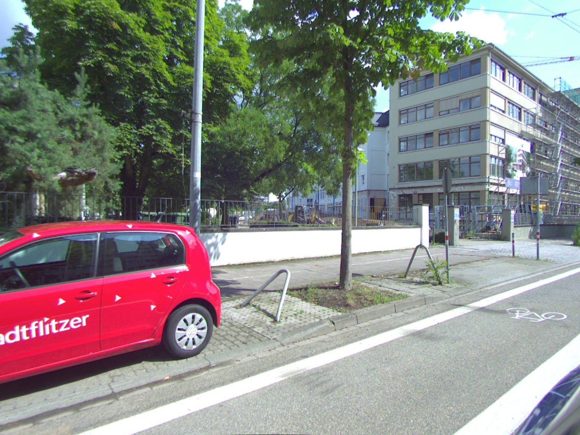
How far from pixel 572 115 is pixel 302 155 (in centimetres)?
6376

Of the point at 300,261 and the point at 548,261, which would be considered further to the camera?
the point at 548,261

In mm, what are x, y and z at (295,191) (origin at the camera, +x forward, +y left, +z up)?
(29497, -417, 2085)

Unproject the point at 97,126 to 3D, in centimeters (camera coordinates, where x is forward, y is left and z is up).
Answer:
(1281, 705, 321)

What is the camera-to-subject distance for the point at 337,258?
39.0 ft

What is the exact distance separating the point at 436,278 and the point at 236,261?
511 centimetres

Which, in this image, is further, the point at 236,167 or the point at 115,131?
the point at 236,167

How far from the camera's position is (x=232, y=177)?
61.3 ft

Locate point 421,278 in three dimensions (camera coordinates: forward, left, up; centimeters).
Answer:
(911, -325, -145)

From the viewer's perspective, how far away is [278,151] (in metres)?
18.0

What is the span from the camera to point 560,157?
62562 mm

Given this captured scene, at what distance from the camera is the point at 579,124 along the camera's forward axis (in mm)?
68742

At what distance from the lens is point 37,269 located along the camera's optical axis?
165 inches

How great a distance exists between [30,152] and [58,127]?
138 inches

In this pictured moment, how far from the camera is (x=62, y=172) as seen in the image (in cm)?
926

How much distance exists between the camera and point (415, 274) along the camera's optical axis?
9.45 m

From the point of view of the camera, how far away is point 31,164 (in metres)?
8.35

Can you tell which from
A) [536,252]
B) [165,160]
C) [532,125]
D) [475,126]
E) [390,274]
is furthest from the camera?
[532,125]

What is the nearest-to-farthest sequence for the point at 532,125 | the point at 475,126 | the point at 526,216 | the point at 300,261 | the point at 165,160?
the point at 300,261 < the point at 165,160 < the point at 526,216 < the point at 475,126 < the point at 532,125

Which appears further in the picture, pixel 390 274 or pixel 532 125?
pixel 532 125

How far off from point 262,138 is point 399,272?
385 inches

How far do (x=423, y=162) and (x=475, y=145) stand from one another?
7.55 metres

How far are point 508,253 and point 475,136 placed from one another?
38.3m
